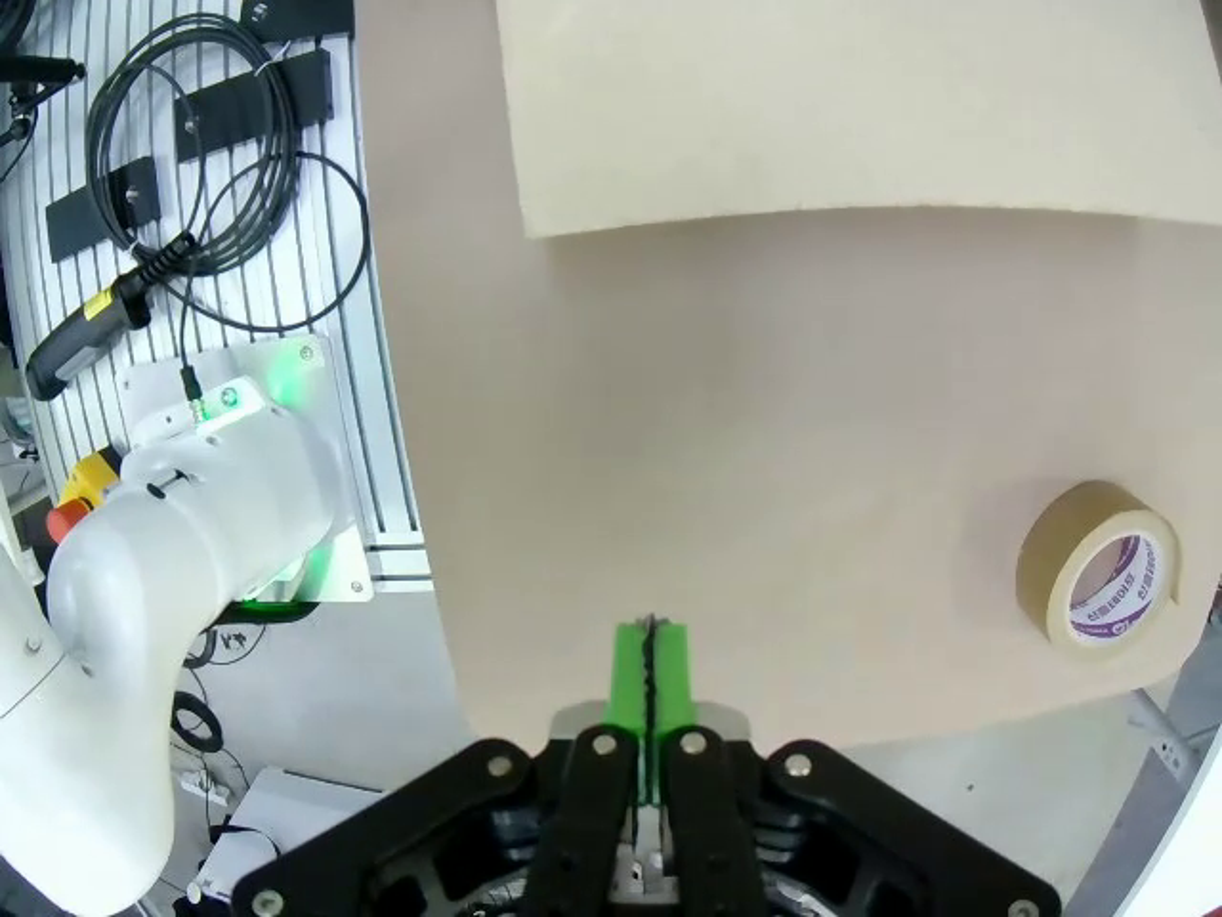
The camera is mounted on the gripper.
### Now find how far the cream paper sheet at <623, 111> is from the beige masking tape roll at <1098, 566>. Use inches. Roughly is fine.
17 in

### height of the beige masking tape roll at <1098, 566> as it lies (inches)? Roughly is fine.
2 in

